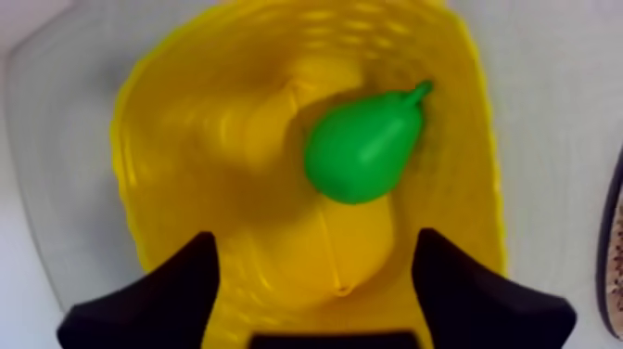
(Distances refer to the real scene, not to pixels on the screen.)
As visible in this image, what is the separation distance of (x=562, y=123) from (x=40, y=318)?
58.5cm

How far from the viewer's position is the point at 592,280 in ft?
0.872

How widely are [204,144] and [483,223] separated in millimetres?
181

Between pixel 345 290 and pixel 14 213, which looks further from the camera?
pixel 14 213

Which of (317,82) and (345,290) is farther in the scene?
(345,290)

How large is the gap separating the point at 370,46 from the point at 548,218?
0.701ft

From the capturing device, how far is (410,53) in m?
0.196

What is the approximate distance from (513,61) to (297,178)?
0.649 feet

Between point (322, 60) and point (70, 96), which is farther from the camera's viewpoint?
point (70, 96)

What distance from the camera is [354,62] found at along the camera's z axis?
0.760ft

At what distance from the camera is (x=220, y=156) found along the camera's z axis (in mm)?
248

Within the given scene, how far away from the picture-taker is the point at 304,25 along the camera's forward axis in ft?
0.650

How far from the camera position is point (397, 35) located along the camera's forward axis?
0.192 meters

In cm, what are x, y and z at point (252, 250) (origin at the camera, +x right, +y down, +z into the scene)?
(-4.4, 5.5, 26.5)

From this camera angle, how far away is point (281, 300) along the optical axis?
26.8cm

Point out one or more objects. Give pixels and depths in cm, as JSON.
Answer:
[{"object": "green pear", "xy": [363, 148], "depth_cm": 19.1}, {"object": "yellow basket", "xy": [464, 139], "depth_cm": 17.5}]

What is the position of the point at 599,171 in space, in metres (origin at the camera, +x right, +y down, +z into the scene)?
(0.265, -0.005, 0.251)

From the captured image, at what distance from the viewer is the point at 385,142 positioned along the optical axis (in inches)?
7.54
